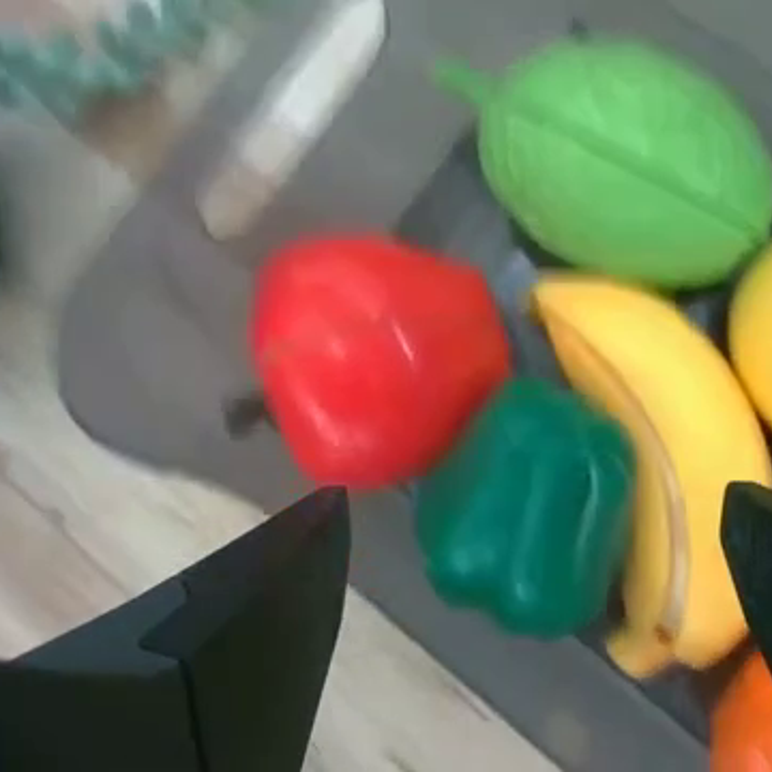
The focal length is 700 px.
1. Rotating the picture 90 degrees counterclockwise, which would sit farther left, the red pepper at [372, 357] or the light green fruit at [627, 159]?
A: the light green fruit B: the red pepper
A
2. Tapping the banana on its right edge sends it which way, toward the centre or away from the centre of the image?
A: away from the centre B: toward the centre
B
3. Suppose the robot picks up the banana, then the red pepper at [372, 357]. Which way does its hand move between the picks, left or right?
A: right B: left
B
4. Is the dark green pepper at [526, 509] neither left of the centre nor in the exact middle of the photo?
A: no B: yes
B
5. Would a gripper moving from the dark green pepper at [526, 509] to the red pepper at [372, 357] need to go rightward in the frame?
A: yes B: no
B
